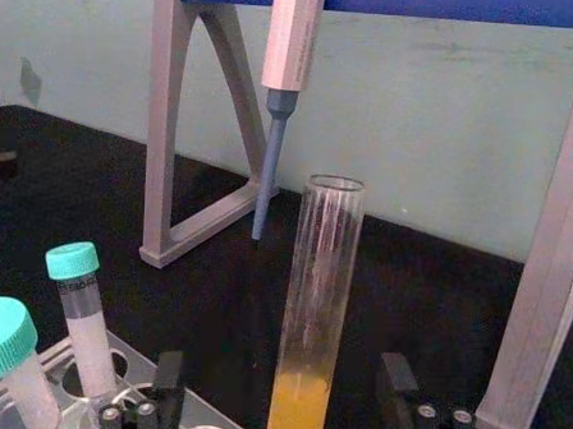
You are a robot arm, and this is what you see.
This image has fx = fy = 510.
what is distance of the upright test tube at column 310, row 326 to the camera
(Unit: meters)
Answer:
The distance from the camera to the upright test tube at column 310, row 326 is 0.145 m.
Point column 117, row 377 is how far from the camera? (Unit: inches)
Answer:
Point column 117, row 377 sits 9.3 in from the camera.
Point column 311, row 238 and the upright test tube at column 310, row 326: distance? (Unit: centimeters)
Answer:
The distance from point column 311, row 238 to the upright test tube at column 310, row 326 is 2.7 cm.
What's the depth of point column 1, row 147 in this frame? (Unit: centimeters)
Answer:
Along the camera's viewing axis, point column 1, row 147 is 65.5 cm out.
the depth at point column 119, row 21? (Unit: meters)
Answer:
Along the camera's viewing axis, point column 119, row 21 is 0.589 m out.
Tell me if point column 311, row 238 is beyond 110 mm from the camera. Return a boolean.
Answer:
true
